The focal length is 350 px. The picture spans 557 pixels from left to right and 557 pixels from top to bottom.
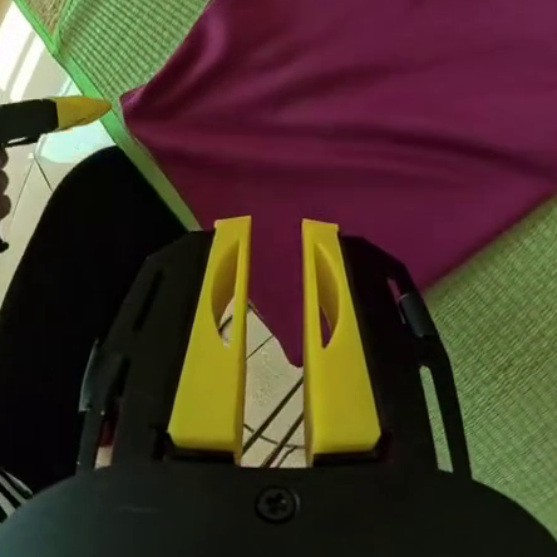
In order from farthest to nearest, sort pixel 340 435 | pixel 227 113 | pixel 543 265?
pixel 227 113 > pixel 543 265 > pixel 340 435

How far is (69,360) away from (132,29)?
34.9 centimetres

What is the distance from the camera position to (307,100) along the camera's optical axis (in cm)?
24.1

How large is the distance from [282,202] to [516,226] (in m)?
0.175

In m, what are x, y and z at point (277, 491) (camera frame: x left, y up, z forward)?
(0.000, -0.034, 0.051)

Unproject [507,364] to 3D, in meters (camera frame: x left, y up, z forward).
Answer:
(-0.169, -0.069, 0.229)

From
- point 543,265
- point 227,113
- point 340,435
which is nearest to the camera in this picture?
point 340,435

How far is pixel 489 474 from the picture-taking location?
24.1cm

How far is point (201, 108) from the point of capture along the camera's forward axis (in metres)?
0.264

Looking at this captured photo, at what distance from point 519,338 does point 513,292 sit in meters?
0.034

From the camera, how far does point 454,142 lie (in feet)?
0.694

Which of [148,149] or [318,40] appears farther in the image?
[148,149]

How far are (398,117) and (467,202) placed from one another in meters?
0.077

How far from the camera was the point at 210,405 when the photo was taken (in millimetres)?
68

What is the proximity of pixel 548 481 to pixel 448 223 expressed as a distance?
242 mm

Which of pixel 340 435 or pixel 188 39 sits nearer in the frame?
pixel 340 435

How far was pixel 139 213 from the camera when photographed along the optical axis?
31.9 cm

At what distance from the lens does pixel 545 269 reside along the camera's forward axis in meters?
0.211

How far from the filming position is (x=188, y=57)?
0.246 m

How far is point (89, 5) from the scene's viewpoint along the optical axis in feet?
1.024

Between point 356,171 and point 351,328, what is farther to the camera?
point 356,171

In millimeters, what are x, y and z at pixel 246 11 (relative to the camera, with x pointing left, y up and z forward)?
(26, 209, 226)

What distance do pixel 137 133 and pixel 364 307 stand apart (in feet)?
0.925
